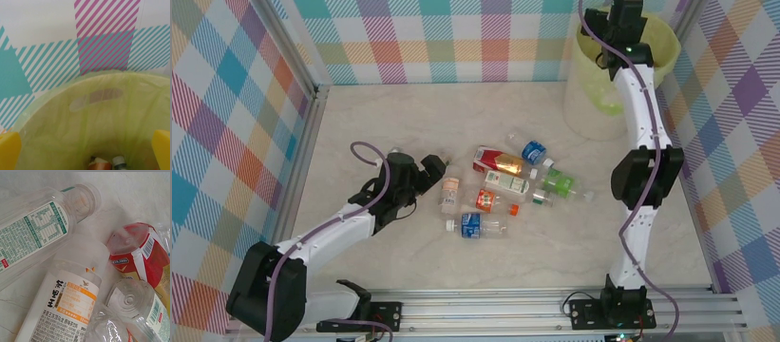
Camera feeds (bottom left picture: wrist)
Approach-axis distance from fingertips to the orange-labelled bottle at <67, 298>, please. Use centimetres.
Roughly 4.7 cm.
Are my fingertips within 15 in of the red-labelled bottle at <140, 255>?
Yep
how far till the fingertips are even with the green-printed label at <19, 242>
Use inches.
About 1.7 in.
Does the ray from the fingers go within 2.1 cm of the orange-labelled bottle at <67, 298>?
Nope
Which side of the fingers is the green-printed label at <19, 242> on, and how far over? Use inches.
It comes to 1.6 in left.
